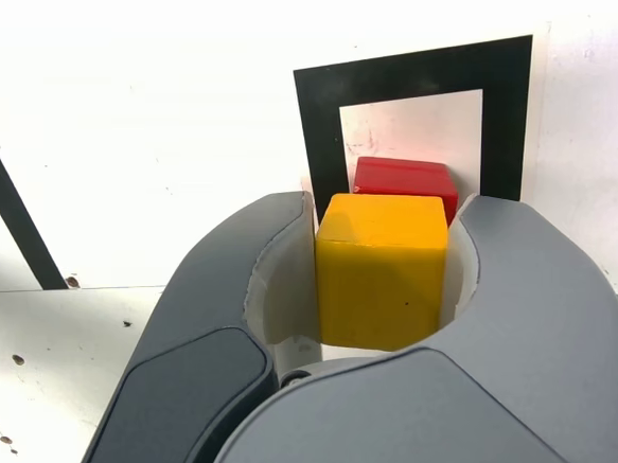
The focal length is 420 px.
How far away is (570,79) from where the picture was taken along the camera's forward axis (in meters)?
0.17

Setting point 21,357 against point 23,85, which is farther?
point 21,357

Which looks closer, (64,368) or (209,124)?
(209,124)

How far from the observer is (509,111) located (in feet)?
0.58

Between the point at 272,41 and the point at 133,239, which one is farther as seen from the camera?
the point at 133,239

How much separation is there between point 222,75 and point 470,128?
0.11m

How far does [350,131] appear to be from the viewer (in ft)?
0.62

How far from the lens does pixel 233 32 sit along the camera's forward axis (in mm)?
178

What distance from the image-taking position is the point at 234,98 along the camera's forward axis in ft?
0.63

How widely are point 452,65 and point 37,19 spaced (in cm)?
18.6

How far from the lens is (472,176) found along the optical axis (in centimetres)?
19.1

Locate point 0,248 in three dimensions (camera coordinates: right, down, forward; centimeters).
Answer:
(-19.3, 1.1, 25.8)

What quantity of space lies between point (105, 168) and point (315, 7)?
135 mm

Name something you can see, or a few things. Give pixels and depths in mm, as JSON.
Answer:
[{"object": "red cube", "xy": [403, 178], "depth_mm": 171}, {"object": "yellow cube", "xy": [382, 266], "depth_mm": 121}]

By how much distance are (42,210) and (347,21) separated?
7.77 inches

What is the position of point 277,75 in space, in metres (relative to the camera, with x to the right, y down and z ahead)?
(-0.014, -0.069, 0.184)

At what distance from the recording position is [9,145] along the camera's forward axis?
0.727ft

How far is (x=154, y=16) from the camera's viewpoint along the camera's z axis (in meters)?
0.18
